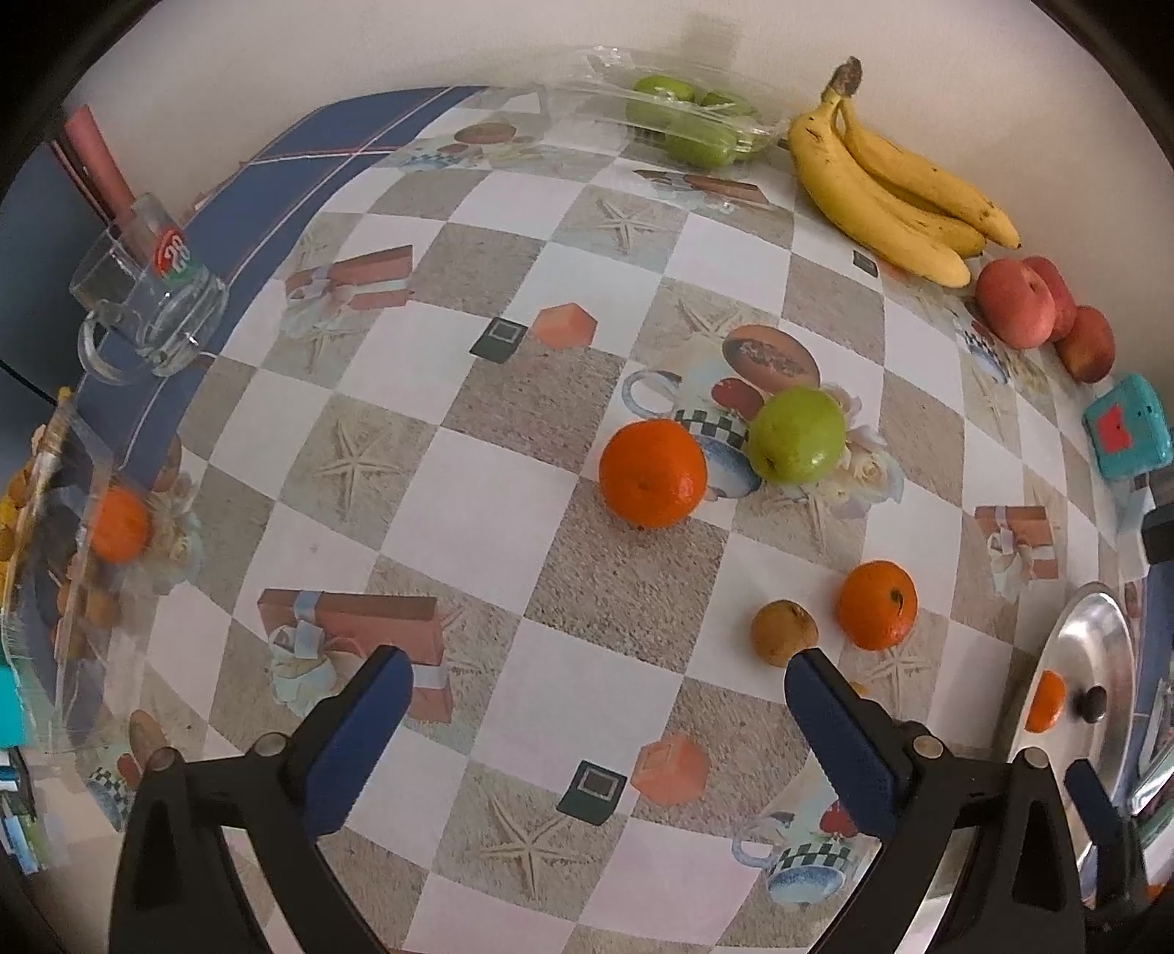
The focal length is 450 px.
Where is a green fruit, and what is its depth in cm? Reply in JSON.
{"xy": [797, 435], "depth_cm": 16.0}
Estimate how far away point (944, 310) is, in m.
0.227
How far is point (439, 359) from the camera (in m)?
0.199
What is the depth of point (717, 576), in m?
0.178
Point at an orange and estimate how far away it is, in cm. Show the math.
Position in the image: (654, 475)
Edges: (653, 420), (653, 528)
Size in pixels = 528 − 420 = 108 px
Physical size ≈ 3.9 cm
Distance from the camera = focal length × physical size / size in pixels = 450 × 3.9 / 108 = 16.2 cm
